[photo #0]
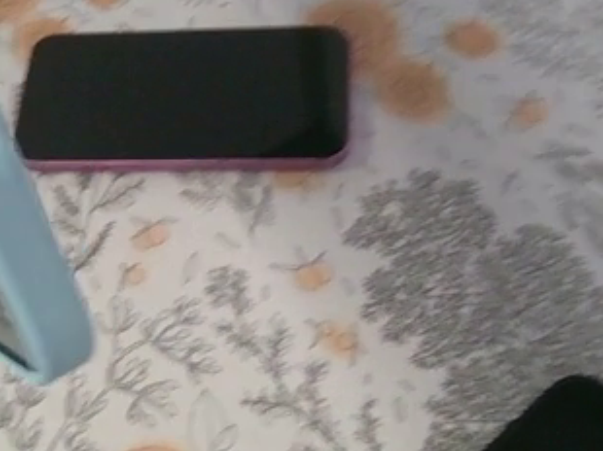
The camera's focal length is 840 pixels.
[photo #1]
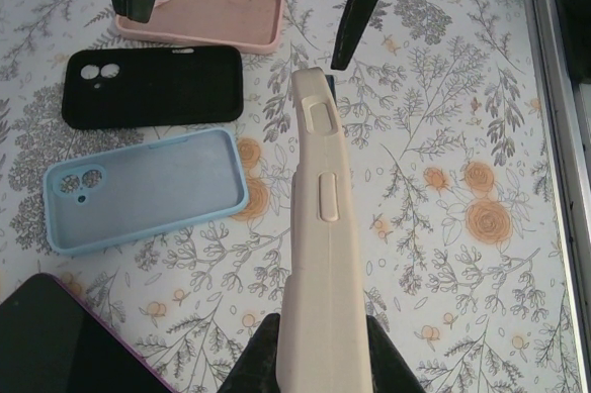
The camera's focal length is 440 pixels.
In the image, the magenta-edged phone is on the left.
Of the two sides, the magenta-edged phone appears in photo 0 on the left.
